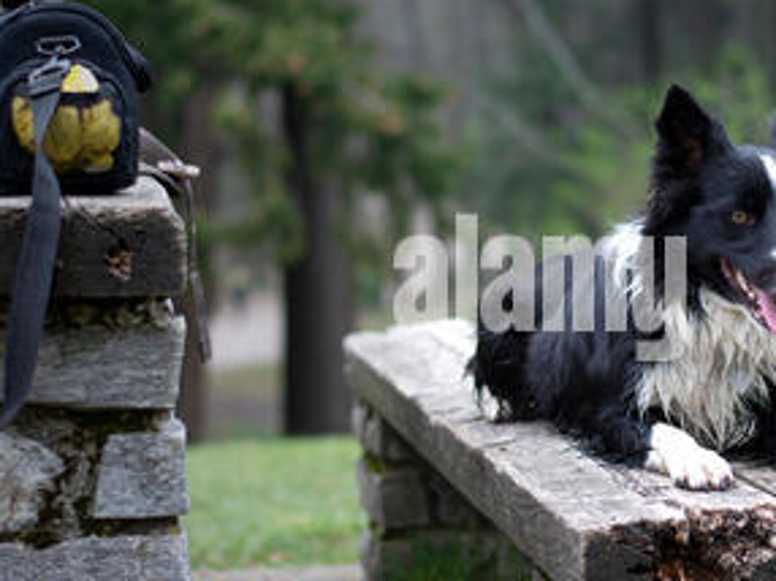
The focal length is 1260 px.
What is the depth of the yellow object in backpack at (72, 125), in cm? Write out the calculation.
Endpoints: (11, 120), (121, 121)
True size ≈ 27.8 cm
Size in pixels = √((121 − 11)² + (121 − 120)²) = 110 px
Distance from the camera = focal length × true size / size in pixels = 1260 × 27.8 / 110 = 318.4 cm
